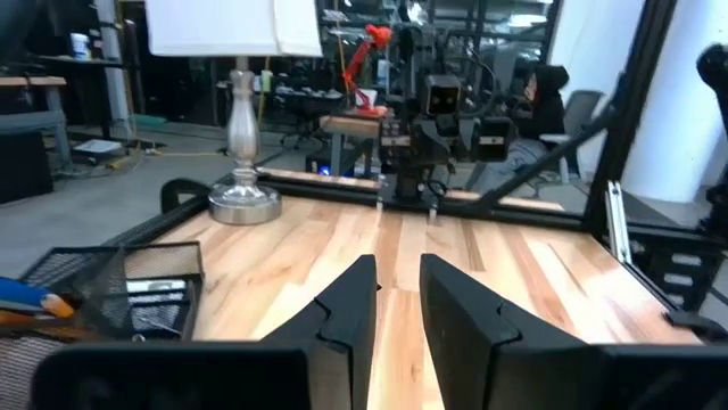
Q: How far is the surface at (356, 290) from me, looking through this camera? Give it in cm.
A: 7.9
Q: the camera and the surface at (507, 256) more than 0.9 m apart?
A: no
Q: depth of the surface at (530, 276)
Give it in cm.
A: 54.1
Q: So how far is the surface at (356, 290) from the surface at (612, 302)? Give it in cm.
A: 54.2
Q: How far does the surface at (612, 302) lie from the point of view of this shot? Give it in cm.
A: 49.2
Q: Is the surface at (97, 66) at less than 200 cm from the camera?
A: no
